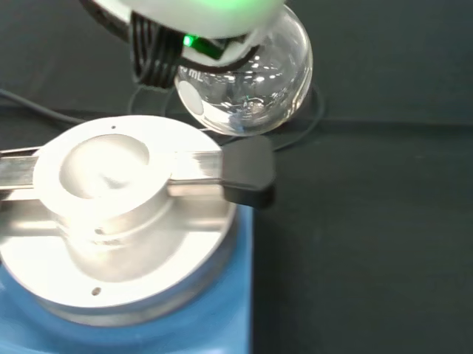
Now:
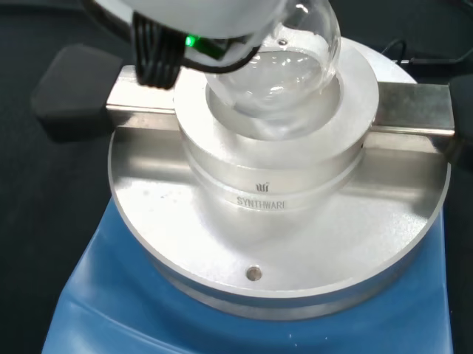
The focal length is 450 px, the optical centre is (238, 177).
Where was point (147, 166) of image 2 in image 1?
[24, 227]
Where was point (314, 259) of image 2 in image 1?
[139, 276]
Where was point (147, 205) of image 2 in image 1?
[22, 255]
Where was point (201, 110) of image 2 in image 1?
[54, 183]
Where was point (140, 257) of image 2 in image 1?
[27, 295]
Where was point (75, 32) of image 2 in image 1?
out of view
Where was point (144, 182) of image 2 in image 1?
[21, 238]
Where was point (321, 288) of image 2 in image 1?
[141, 294]
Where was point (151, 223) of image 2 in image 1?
[24, 267]
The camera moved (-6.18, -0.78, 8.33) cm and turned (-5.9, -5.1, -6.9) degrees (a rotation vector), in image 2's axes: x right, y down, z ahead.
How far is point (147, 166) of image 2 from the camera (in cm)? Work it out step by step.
Match in image 1: (24, 227)
Lens distortion: small
Without the rotation = (24, 227) rotated by (5.9, 5.1, 6.9) degrees = (70, 157)
Parallax in x = 70 - 147 = -77 px
Pixels from centre = 70 - 238 = -168 px
Depth = (focal length · move right - pixels from centre · move ahead) / parallax = (450 · (-6.18) - (-168) · 8.33) / (-77) = (-2781 - (-1399.44)) / (-77) = -1381.56 / (-77) = 17.9 cm
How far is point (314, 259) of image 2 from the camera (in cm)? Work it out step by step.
Match in image 1: (139, 276)
Lens distortion: small
Without the rotation = (139, 276) rotated by (5.9, 5.1, 6.9) degrees = (173, 217)
Parallax in x = 173 - 314 = -141 px
Pixels from centre = 173 - 238 = -65 px
Depth = (focal length · move right - pixels from centre · move ahead) / parallax = (450 · (-6.18) - (-65) · 8.33) / (-141) = (-2781 - (-541.45)) / (-141) = -2239.55 / (-141) = 15.9 cm
